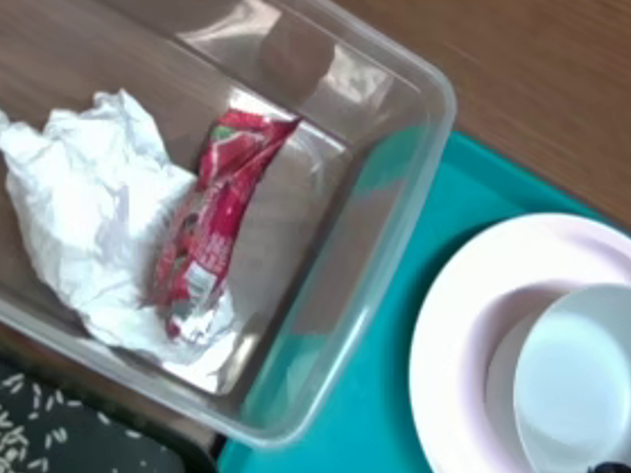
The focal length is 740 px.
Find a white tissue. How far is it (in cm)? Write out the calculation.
Pixel: (98, 186)
Opposite edges: (31, 263), (185, 196)
Span in pixels = sqrt((185 - 31)^2 + (263 - 196)^2) = 168 px
Actual span: about 8.3 cm
Depth = focal length * actual span / span in pixels = 740 * 8.3 / 168 = 36.6 cm
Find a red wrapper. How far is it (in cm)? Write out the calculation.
Pixel: (249, 136)
Opposite edges: (180, 206), (238, 231)
Span in pixels = sqrt((238 - 180)^2 + (231 - 206)^2) = 63 px
Actual span: about 3.3 cm
Depth = focal length * actual span / span in pixels = 740 * 3.3 / 63 = 38.8 cm
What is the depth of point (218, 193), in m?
0.37
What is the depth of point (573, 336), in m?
0.42
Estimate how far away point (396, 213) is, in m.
0.32
